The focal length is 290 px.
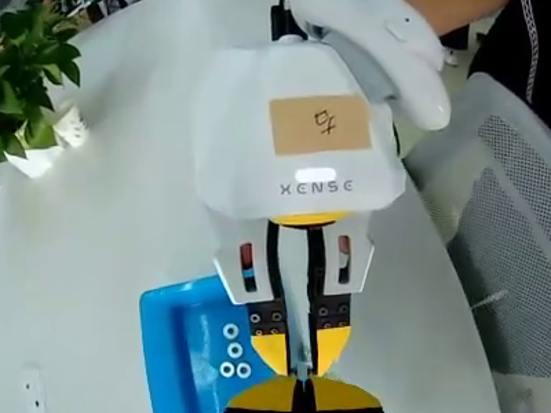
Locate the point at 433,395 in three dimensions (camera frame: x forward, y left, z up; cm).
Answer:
(20.8, -15.3, -18.2)

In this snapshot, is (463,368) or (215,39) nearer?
(463,368)

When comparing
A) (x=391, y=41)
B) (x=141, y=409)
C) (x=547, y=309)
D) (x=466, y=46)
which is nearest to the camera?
(x=391, y=41)

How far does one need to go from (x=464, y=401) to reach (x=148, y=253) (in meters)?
0.400

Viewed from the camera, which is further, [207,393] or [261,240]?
[207,393]

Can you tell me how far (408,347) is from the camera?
0.784ft

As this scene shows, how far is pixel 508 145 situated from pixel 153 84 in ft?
2.039

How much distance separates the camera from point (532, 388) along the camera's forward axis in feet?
0.547

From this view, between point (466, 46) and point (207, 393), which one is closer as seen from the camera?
point (207, 393)

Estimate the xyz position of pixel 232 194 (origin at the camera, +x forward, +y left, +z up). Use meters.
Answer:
(0.079, 0.012, 0.003)

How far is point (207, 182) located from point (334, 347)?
5.13 inches

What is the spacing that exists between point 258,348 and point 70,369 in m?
0.307

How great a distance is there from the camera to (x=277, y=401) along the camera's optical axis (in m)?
0.083

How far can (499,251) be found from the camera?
0.252 m

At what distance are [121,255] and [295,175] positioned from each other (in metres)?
0.342

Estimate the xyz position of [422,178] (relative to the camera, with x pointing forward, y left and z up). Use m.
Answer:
(0.349, -0.192, 0.042)

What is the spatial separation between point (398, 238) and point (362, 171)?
257 mm

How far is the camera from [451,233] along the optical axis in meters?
0.315

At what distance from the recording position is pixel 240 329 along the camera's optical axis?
0.884 feet

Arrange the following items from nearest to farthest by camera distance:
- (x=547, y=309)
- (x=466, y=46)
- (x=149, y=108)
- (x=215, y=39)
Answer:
(x=547, y=309) → (x=149, y=108) → (x=215, y=39) → (x=466, y=46)

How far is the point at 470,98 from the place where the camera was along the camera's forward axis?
25.4cm

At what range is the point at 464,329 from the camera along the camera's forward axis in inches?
9.29

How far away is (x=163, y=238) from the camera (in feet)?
1.120
